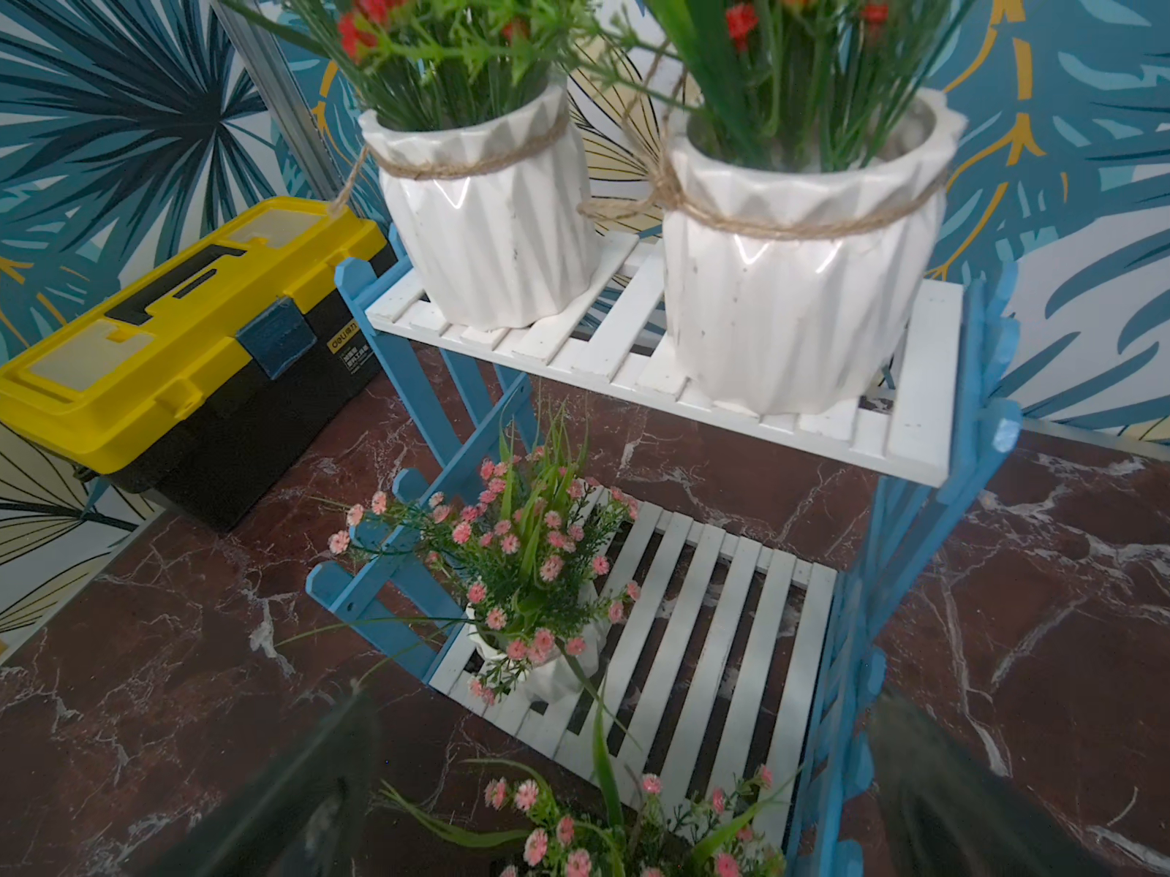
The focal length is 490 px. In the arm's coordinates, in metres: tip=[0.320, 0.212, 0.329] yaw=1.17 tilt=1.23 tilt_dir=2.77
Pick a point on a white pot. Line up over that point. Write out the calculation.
White pot: at (784, 315)
Spot straight below the gripper: (667, 873)
Error right in the picture ≈ 0.050 m
Error up in the picture ≈ 0.099 m
Picture right, in the arm's axes = (cos(yaw), sin(yaw)) = (cos(1.17), sin(1.17)) = (0.390, 0.921)
Picture up, in the arm's axes = (-sin(yaw), cos(yaw)) = (-0.921, 0.390)
Move = error right * picture right + error up * picture up = 0.050 * (0.390, 0.921) + 0.099 * (-0.921, 0.390) = (-0.072, 0.085) m
New position = tip + move = (0.320, 0.212) + (-0.072, 0.085) = (0.248, 0.297) m
Length of the move = sqrt((-0.072)^2 + 0.085^2) = 0.111 m
Lined up already (within 0.02 m)? 0.111 >= 0.02, so no
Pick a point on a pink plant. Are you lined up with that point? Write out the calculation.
Pink plant: at (536, 845)
Spot straight below the gripper: (667, 873)
Error right in the picture ≈ -0.064 m
Error up in the picture ≈ 0.002 m
Picture right, in the arm's axes = (cos(yaw), sin(yaw)) = (cos(1.17), sin(1.17)) = (0.390, 0.921)
Picture up, in the arm's axes = (-sin(yaw), cos(yaw)) = (-0.921, 0.390)
Move = error right * picture right + error up * picture up = -0.064 * (0.390, 0.921) + 0.002 * (-0.921, 0.390) = (-0.027, -0.058) m
New position = tip + move = (0.320, 0.212) + (-0.027, -0.058) = (0.293, 0.154) m
Length of the move = sqrt((-0.027)^2 + (-0.058)^2) = 0.064 m
Lined up (within 0.02 m)? 0.064 >= 0.02, so no
